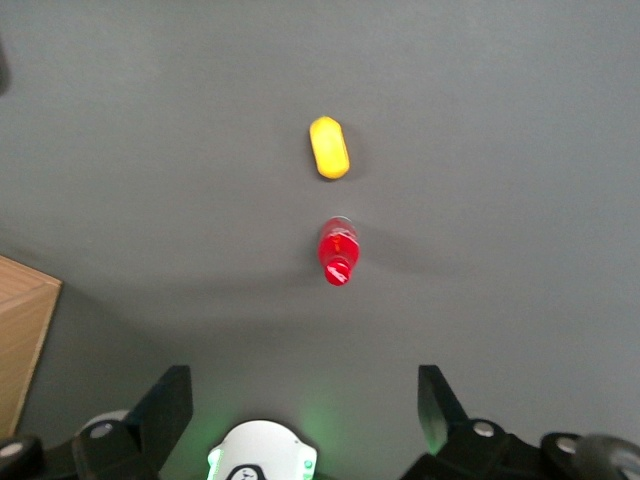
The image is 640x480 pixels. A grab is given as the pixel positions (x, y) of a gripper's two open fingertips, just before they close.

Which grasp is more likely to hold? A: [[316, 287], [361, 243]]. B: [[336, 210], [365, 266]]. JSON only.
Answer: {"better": "A", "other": "slips"}

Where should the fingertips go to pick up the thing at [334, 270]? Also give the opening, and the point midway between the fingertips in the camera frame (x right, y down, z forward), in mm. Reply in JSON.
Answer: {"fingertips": [[313, 262], [359, 260]], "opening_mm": 50, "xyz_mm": [13, 23, 416]}

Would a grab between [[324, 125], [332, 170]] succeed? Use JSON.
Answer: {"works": false, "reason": "too_narrow"}

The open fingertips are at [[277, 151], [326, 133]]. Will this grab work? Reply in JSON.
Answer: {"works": false, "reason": "finger_hits_object"}

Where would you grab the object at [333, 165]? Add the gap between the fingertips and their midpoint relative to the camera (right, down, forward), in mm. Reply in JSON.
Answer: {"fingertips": [[307, 154], [351, 142]], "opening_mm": 62, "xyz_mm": [6, -128, 533]}

